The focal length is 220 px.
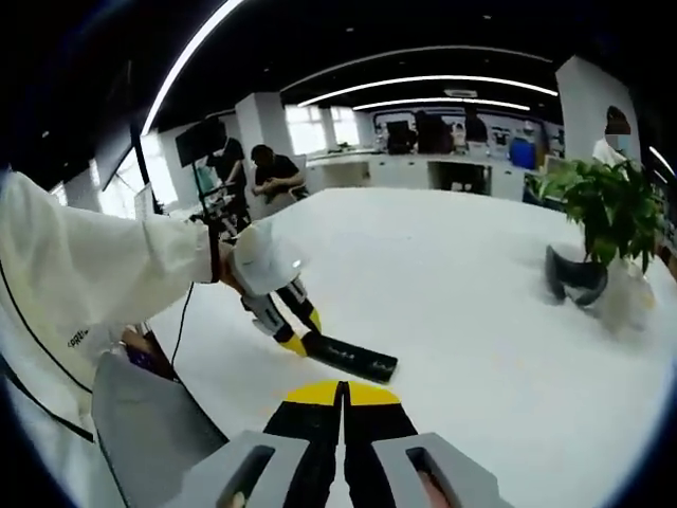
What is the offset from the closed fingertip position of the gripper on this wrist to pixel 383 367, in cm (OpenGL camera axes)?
(4.4, -7.1, -13.8)

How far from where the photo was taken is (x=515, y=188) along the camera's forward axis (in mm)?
1705

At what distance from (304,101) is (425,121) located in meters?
2.55

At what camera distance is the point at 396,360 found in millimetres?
273

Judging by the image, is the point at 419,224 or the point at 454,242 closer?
the point at 454,242

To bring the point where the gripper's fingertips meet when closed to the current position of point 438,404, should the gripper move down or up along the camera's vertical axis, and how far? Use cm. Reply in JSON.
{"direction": "down", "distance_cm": 10.8}

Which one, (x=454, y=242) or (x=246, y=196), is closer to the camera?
(x=454, y=242)

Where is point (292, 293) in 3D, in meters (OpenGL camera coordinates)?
(-0.068, -0.033, -0.311)

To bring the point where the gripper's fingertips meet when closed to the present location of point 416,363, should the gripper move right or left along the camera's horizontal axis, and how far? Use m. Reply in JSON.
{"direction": "right", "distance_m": 0.093}

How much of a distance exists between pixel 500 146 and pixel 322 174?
8.362 feet

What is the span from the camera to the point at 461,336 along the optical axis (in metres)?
0.29

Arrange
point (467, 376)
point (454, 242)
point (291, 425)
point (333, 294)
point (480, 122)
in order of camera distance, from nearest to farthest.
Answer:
point (291, 425) < point (467, 376) < point (333, 294) < point (454, 242) < point (480, 122)

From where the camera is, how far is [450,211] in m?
0.71

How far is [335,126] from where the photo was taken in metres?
4.08

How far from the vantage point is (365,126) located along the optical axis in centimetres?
418.4

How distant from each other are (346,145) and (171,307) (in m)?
4.74

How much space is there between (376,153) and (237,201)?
2.01 metres

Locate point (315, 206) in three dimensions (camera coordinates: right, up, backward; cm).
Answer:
(-11.0, 28.4, -97.2)

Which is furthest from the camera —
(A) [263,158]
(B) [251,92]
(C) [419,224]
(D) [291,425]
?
(B) [251,92]

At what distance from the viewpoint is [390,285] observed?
427 mm

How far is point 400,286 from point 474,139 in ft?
10.11

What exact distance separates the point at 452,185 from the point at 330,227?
7.839ft

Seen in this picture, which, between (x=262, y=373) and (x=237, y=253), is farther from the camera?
(x=262, y=373)

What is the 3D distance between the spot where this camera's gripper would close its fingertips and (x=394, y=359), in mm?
170

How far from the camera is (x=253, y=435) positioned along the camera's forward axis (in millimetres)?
50

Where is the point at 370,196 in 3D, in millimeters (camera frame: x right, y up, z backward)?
(141, 341, -987)

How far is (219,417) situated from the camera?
229 mm
